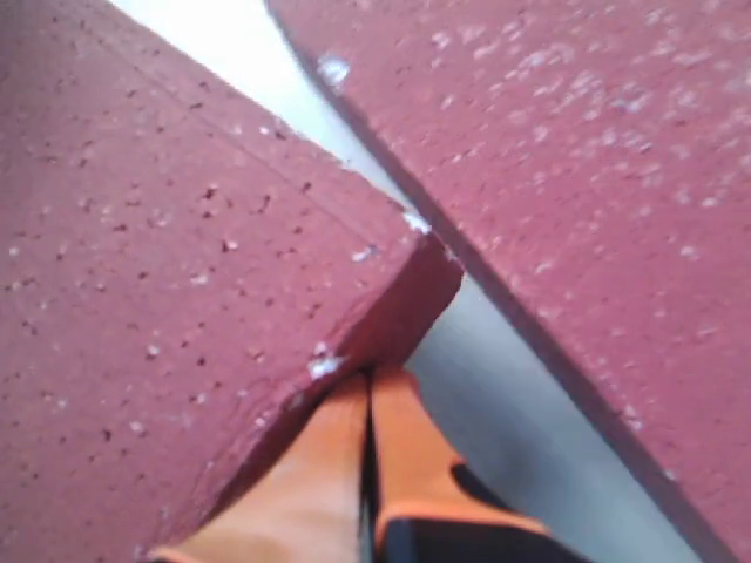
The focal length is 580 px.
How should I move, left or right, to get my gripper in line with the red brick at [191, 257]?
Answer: left
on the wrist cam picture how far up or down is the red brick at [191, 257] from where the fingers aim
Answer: up 3.4 cm
